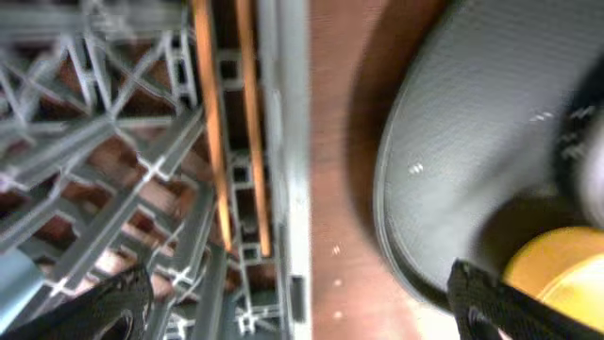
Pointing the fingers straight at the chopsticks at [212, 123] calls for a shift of 5.3 cm left and 1.7 cm up.
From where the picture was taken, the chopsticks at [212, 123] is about 18.2 cm away.
